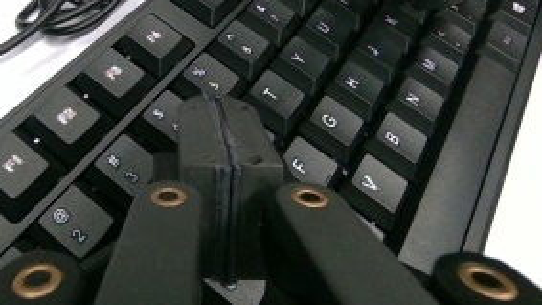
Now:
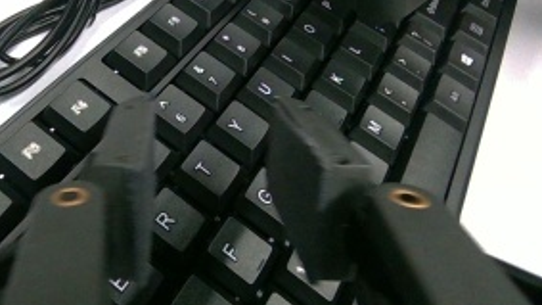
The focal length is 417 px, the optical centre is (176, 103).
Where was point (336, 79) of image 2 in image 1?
[390, 21]
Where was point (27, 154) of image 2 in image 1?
[110, 75]
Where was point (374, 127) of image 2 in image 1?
[429, 65]
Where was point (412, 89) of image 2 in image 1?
[465, 32]
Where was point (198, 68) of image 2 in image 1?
[260, 6]
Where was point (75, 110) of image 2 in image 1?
[150, 39]
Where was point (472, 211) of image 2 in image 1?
[522, 151]
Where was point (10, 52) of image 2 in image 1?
out of view
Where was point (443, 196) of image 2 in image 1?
[497, 129]
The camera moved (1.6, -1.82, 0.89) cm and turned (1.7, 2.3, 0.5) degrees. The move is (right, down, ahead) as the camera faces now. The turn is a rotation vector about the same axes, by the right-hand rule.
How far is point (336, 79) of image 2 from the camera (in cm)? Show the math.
Same point in image 1: (390, 21)
Lens distortion: small
With the camera's turn undone = (390, 21) rotated by (-1.7, -2.3, -0.5) degrees = (368, 33)
Parallax in y = 33 − 79 = -46 px
Pixels from centre = 33 − 103 = -70 px
Depth = (focal length × move down − pixels from centre × move ahead) / parallax = (417 × (-1.82) − (-70) × 0.89) / (-46) = (-758.94 − (-62.3)) / (-46) = -696.64 / (-46) = 15.1 cm
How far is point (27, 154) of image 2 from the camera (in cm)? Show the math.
Same point in image 1: (110, 75)
Lens distortion: small
With the camera's turn undone = (110, 75) rotated by (-1.7, -2.3, -0.5) degrees = (93, 88)
Parallax in x = 93 − 27 = 66 px
Pixels from centre = 93 − 176 = -83 px
Depth = (focal length × move right − pixels from centre × move ahead) / parallax = (417 × 1.6 − (-83) × 0.89) / 66 = (667.2 − (-73.87)) / 66 = 741.07 / 66 = 11.2 cm
